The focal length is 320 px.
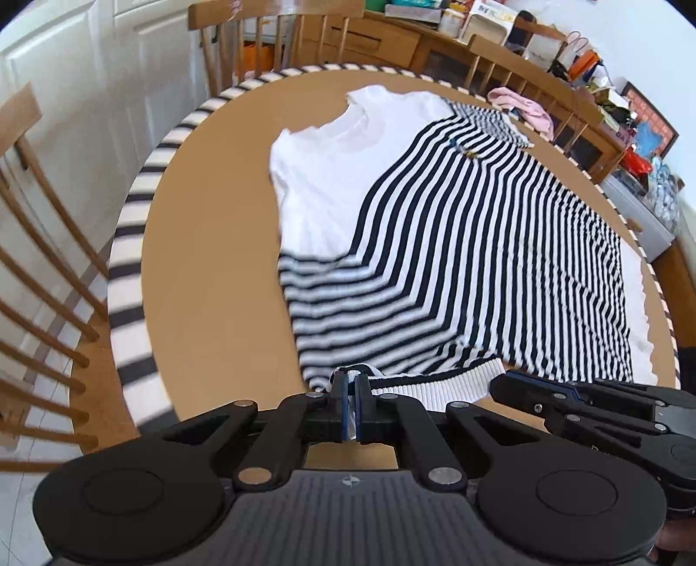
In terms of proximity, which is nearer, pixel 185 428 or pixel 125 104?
pixel 185 428

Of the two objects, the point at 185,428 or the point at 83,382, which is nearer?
the point at 185,428

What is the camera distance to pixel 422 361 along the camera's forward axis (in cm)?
25.3

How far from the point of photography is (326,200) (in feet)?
1.029

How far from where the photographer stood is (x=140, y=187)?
0.917 ft

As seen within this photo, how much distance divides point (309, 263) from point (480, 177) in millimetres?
294

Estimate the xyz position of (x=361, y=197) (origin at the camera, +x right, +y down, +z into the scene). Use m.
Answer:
(0.008, -0.108, 0.331)

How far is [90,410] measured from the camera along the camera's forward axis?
1.313 feet

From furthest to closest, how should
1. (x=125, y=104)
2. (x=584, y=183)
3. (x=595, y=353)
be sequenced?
(x=125, y=104)
(x=584, y=183)
(x=595, y=353)

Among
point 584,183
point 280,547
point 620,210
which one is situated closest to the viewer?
point 280,547

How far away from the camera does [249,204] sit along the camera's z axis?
297 millimetres

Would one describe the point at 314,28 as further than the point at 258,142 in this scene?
Yes

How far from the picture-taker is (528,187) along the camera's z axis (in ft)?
1.475

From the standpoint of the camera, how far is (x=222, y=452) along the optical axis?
67 millimetres

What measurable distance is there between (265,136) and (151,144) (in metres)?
0.882

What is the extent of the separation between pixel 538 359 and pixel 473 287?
101 millimetres

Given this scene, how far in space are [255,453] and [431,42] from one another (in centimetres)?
110.9

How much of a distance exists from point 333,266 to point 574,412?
21.3cm

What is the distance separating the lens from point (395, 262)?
29.6cm

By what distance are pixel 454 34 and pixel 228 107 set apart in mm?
794

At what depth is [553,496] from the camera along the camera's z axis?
46 millimetres

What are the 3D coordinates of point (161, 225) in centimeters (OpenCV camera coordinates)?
(-18.3, -7.0, 26.3)

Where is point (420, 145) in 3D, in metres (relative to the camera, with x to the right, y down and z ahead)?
(0.094, -0.217, 0.416)
